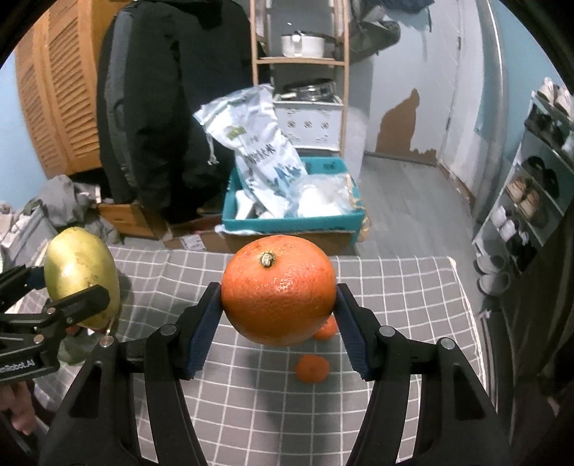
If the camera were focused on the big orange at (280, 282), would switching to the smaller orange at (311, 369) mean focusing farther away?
yes

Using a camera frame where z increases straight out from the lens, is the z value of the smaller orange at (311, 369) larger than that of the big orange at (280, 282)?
yes

